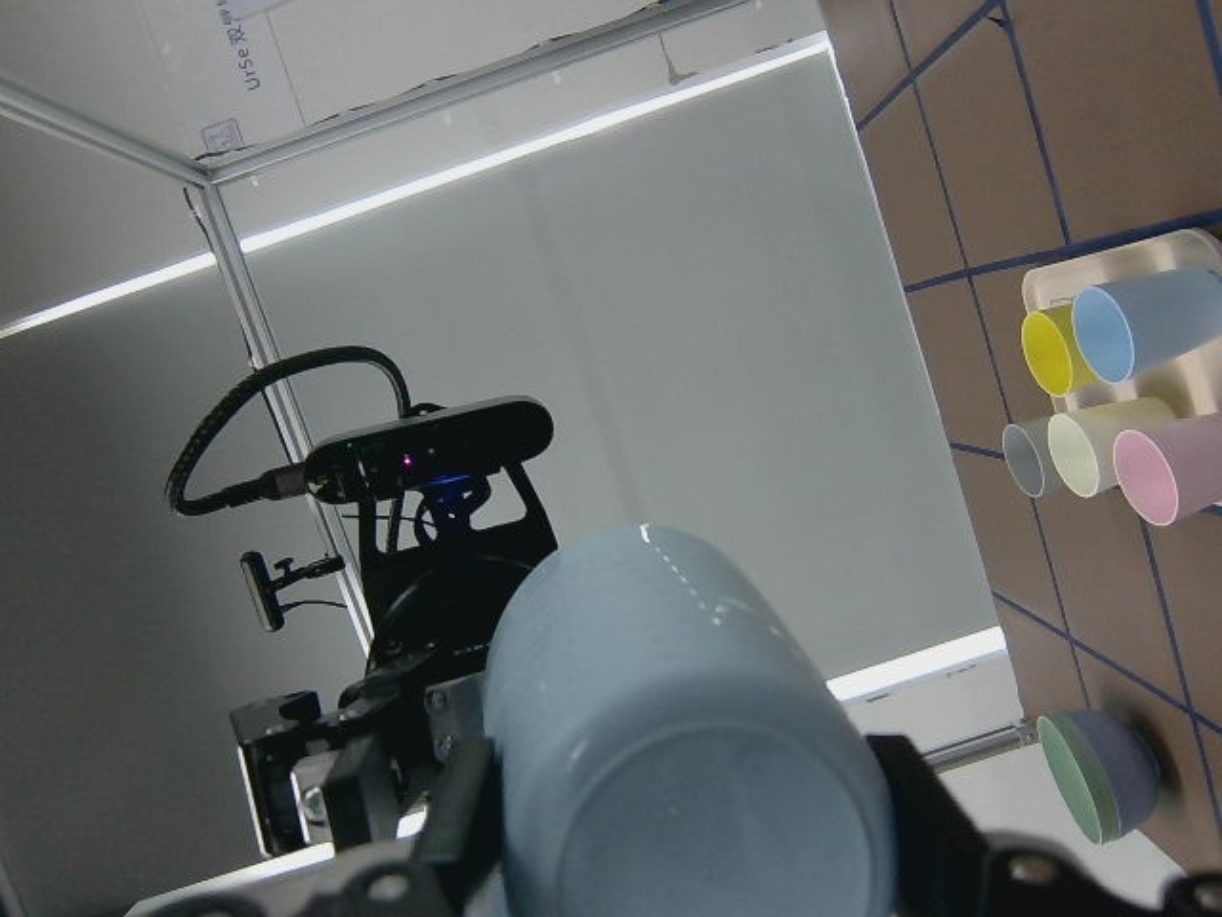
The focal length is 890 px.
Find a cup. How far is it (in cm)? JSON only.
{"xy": [1135, 323], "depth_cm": 62.5}
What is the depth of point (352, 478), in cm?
29.3
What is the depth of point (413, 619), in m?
0.282
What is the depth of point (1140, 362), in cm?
63.6
